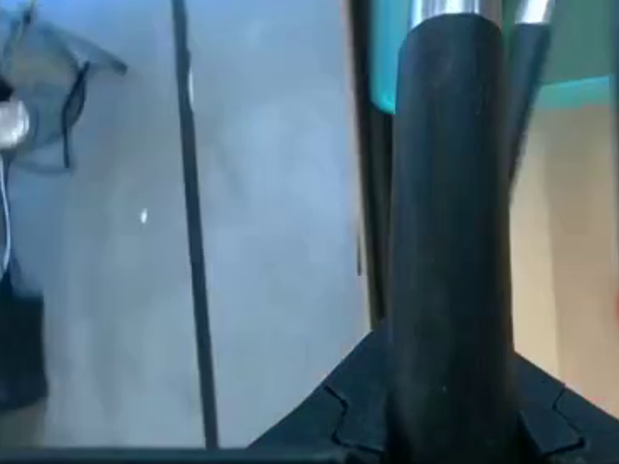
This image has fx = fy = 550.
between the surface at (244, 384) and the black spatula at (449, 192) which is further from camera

surface at (244, 384)

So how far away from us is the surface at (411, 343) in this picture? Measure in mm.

65

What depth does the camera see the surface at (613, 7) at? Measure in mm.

228

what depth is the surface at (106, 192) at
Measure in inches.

85.0

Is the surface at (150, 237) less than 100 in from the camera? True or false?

True.

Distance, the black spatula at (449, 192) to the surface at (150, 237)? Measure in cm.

198.6

